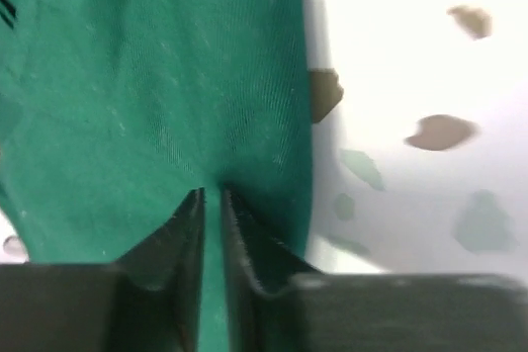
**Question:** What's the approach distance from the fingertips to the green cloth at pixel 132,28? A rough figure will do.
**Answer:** ~0.03 meters

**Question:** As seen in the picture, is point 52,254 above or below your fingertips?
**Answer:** below

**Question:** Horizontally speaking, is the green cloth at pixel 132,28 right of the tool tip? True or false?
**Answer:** false

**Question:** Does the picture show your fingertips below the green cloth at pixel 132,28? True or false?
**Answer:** true

